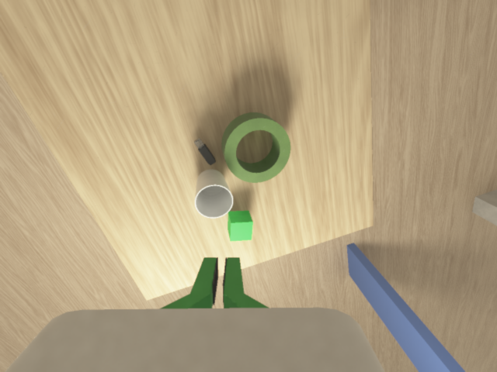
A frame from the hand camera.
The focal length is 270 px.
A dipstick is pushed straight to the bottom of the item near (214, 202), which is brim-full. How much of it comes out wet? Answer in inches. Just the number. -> 3
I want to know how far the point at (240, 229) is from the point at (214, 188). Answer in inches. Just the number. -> 4
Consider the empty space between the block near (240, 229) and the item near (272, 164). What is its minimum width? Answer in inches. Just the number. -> 3
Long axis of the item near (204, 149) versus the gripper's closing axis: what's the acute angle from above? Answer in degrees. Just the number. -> 60
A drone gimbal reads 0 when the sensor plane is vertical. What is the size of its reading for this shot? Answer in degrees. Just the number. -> 61
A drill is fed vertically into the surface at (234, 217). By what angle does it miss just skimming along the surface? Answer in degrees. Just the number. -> 0
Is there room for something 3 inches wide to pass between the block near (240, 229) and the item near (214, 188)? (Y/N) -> N
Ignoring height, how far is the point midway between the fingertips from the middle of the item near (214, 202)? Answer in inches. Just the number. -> 5
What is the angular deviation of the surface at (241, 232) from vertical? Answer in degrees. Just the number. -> 90
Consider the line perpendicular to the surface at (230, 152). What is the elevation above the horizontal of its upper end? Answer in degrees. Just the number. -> 90
